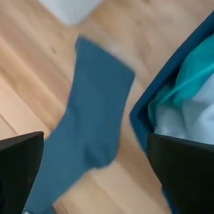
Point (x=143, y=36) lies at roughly 32.5 cm from the camera.
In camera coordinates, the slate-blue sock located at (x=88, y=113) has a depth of 31.0 cm.
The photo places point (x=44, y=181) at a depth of 29.9 cm.
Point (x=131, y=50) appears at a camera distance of 32.2 cm.
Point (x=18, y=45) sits 31.2 cm from the camera.
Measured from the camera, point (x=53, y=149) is 30.3 cm away.
